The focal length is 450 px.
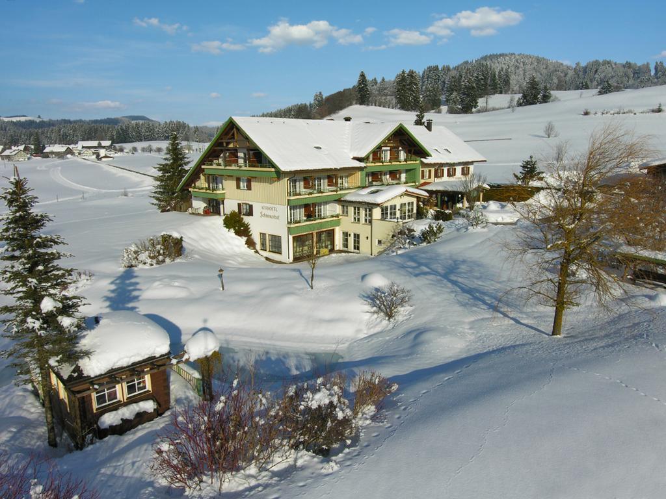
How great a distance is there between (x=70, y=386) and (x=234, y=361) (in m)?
6.94

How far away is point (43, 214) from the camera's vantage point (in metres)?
14.2

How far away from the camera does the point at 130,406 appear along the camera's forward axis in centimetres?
1471

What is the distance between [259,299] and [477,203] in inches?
1067

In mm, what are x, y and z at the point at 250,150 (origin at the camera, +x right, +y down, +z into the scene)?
(-6539, -7883, 35812)

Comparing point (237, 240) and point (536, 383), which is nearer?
point (536, 383)

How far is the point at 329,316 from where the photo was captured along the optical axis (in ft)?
73.3

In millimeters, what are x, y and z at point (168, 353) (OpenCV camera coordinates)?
(-5640, 3548, 15414)

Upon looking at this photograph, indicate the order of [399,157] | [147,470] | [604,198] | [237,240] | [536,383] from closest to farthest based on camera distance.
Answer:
[147,470]
[536,383]
[604,198]
[237,240]
[399,157]

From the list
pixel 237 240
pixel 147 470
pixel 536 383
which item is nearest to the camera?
pixel 147 470

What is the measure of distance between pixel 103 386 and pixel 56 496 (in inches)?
240

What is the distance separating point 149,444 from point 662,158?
1230 inches

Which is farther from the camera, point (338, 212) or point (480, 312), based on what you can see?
point (338, 212)

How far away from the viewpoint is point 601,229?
15.3 metres

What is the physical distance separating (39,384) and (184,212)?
2790 cm

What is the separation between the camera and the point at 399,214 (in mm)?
36750

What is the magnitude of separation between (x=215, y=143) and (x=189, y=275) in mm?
14704

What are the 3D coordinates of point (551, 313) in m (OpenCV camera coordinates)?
(9.97, 2.93, 20.59)

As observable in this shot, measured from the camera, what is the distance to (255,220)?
35.9 meters

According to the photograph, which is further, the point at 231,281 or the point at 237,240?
the point at 237,240

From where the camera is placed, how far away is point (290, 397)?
453 inches

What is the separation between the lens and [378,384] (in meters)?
12.9

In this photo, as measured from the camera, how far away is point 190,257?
3031 centimetres
